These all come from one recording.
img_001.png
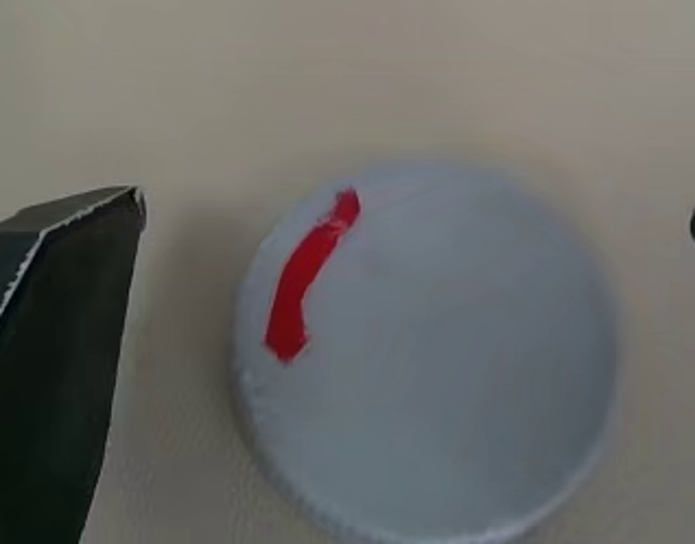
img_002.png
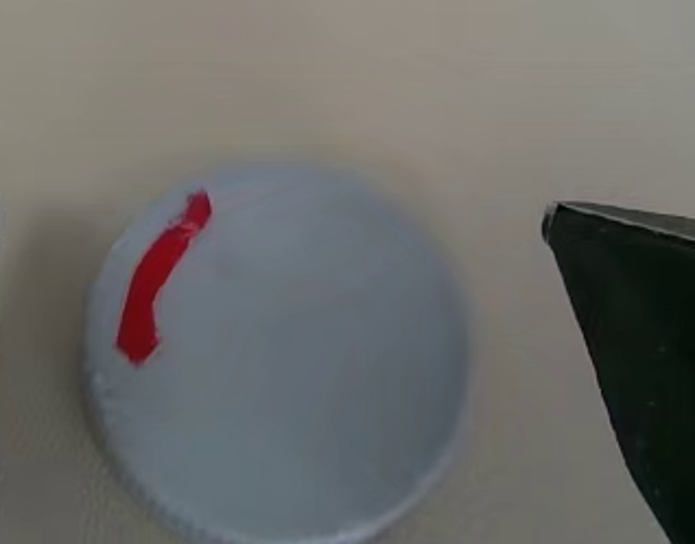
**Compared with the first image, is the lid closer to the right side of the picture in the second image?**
no

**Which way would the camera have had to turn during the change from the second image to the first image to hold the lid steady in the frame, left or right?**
right

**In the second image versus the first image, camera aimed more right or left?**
right

